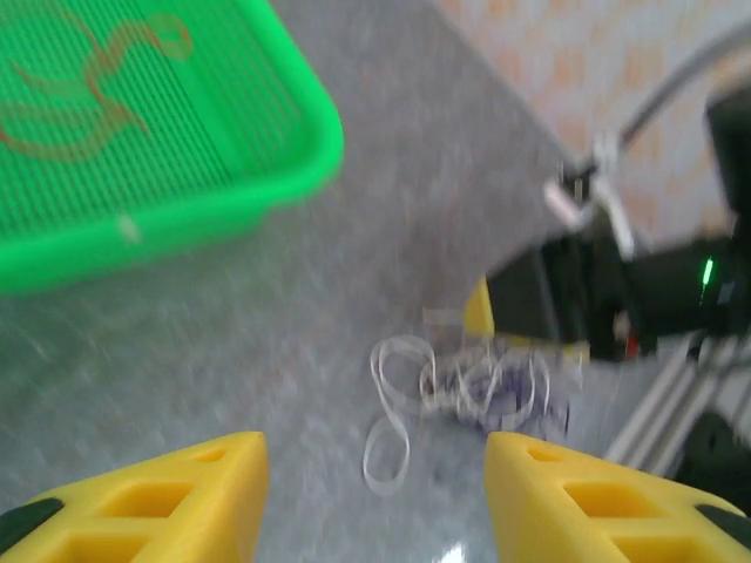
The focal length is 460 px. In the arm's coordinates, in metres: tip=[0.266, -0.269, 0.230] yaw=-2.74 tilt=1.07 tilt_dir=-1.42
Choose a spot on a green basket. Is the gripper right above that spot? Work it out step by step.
Green basket: at (162, 120)
Going straight down, the gripper lands at: (226, 528)
Offset right in the image ≈ -0.099 m
Offset up in the image ≈ 0.283 m
Image right, in the arm's axes = (cos(yaw), sin(yaw)) = (cos(-2.74), sin(-2.74)) = (-0.920, -0.391)
Image up, in the arm's axes = (-sin(yaw), cos(yaw)) = (0.391, -0.920)
Move = offset right * image right + offset up * image up = -0.099 * (-0.920, -0.391) + 0.283 * (0.391, -0.920) = (0.202, -0.222) m
Target = tip + move = (0.266, -0.269) + (0.202, -0.222) = (0.468, -0.491) m
Distance to move = sqrt(0.202^2 + (-0.222)^2) = 0.300 m
Lined up (within 0.02 m)? 0.300 >= 0.02, so no
